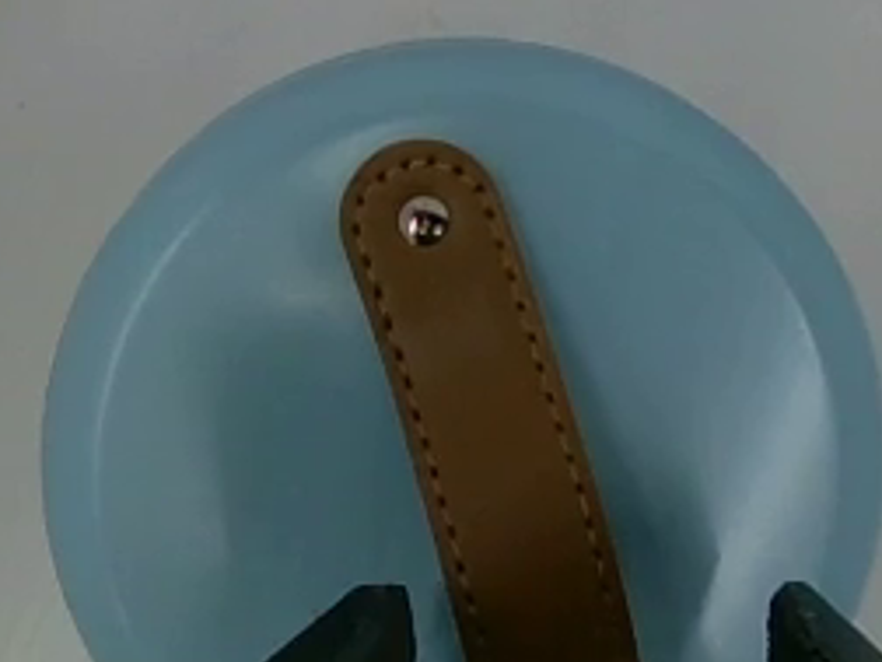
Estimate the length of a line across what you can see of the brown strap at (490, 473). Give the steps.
Actual size ≈ 1.8 cm
Opposite edges: (422, 488), (583, 453)
Size in pixels = √((583 − 422)² + (488 − 453)²) = 165 px
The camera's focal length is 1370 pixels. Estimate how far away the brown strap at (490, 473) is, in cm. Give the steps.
Depth = focal length × actual size / size in pixels = 1370 × 1.8 / 165 = 14.9 cm
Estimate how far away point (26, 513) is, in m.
0.315
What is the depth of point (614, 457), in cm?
16.2
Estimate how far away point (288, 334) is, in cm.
15.8
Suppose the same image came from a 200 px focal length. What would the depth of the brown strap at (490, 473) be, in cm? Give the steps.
Depth = focal length × actual size / size in pixels = 200 × 1.8 / 165 = 2.2 cm
